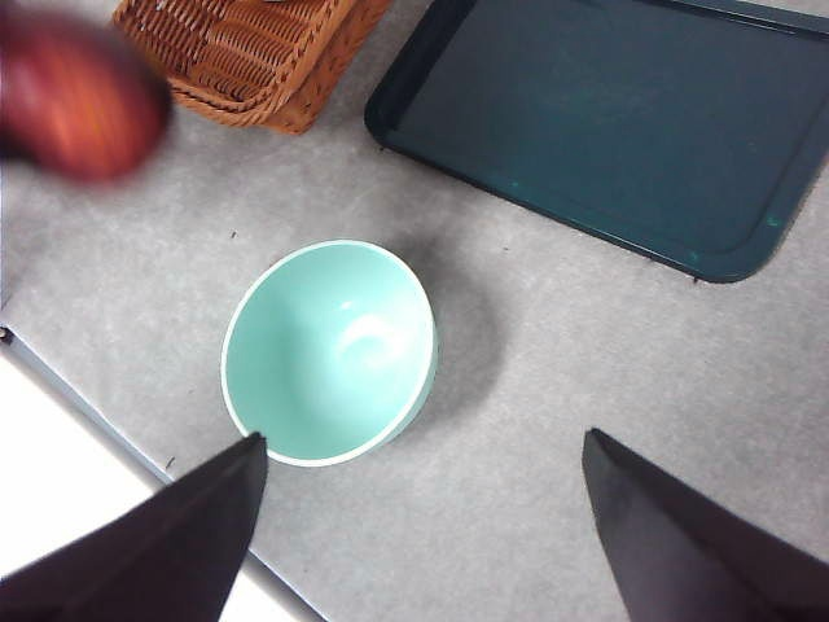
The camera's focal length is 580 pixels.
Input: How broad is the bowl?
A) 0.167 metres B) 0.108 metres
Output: B)
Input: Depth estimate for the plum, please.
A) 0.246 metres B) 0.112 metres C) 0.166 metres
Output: C)
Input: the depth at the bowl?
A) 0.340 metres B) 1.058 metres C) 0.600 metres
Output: A)
